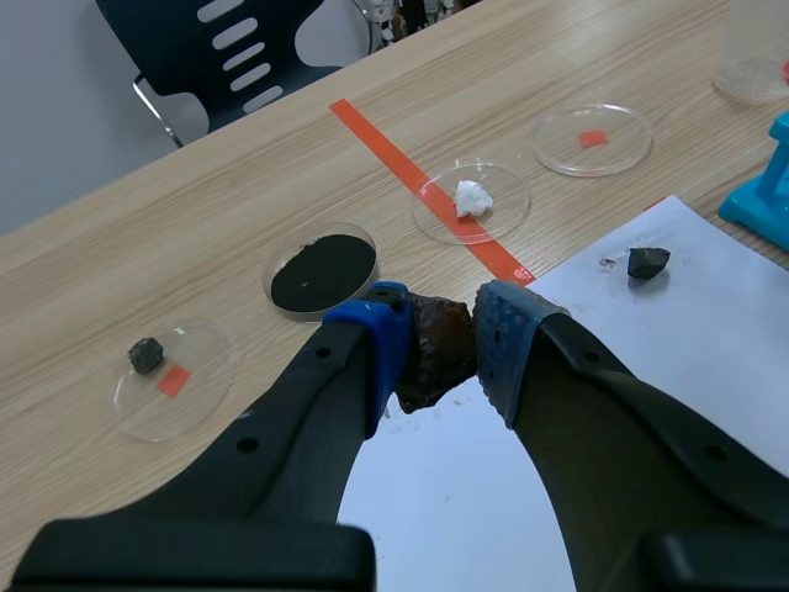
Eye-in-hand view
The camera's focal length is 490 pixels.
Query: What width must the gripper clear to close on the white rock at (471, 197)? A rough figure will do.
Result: 27 mm.
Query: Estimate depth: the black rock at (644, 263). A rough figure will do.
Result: 295 mm.
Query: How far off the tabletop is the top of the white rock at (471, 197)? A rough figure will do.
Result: 15 mm.
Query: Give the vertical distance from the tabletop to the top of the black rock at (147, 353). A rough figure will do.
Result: 22 mm.
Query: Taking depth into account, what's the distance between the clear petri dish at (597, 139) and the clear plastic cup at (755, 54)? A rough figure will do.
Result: 130 mm.
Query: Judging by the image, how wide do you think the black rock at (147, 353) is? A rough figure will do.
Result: 23 mm.
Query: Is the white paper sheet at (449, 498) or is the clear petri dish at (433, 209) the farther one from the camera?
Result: The clear petri dish.
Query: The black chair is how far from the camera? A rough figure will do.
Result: 1045 mm.
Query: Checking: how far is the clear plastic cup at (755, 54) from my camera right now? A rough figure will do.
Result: 374 mm.
